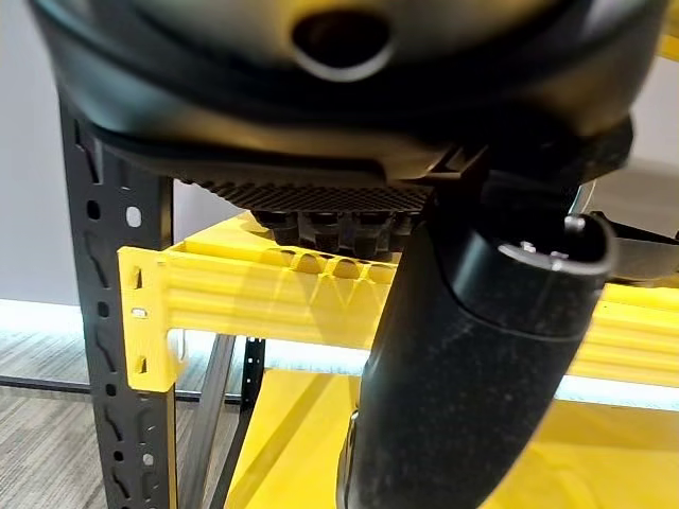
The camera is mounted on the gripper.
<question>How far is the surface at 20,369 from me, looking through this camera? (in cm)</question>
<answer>82.6 centimetres.</answer>
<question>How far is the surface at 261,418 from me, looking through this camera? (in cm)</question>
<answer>56.6 centimetres.</answer>
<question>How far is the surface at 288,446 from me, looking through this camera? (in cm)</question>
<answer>51.7 centimetres.</answer>
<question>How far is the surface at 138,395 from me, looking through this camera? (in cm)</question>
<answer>23.2 centimetres.</answer>
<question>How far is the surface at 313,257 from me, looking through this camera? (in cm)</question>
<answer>20.1 centimetres.</answer>
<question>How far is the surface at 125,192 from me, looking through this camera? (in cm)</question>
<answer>19.5 centimetres.</answer>
